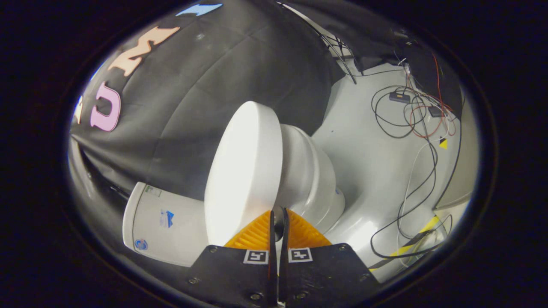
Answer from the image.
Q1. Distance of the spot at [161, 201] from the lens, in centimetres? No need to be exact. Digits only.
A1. 40

